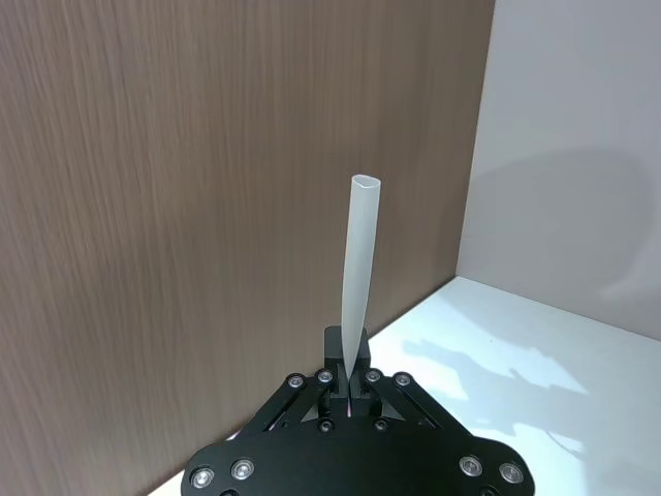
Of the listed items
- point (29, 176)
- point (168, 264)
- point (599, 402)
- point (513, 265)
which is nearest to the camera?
point (29, 176)

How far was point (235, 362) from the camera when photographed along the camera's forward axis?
15.73 inches

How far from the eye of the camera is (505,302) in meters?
0.711

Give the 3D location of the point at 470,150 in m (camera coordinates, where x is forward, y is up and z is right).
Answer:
(0.681, 0.168, 0.237)

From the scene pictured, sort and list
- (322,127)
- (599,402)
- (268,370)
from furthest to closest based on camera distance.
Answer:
(599,402) > (268,370) > (322,127)

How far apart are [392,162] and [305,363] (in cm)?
27.2

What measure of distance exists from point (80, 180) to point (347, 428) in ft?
0.743

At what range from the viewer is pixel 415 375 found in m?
0.498

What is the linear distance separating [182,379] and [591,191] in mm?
610

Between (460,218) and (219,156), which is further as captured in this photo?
(460,218)

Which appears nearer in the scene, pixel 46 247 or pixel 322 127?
pixel 46 247

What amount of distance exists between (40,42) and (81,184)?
0.077 m

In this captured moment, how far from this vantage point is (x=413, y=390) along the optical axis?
5.43 inches

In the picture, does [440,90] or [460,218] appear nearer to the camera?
[440,90]

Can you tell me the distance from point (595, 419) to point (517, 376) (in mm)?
92

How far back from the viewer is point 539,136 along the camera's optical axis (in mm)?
621

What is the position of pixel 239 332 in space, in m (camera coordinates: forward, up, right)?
(0.391, -0.079, -0.087)

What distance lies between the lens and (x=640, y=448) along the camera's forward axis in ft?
1.408

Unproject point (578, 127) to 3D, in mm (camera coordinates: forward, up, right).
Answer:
(586, 178, 363)

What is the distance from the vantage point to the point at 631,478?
1.287 feet

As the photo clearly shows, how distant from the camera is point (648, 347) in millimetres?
604

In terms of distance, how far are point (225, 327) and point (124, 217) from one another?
0.476ft

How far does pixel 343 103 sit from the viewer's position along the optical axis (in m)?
0.413
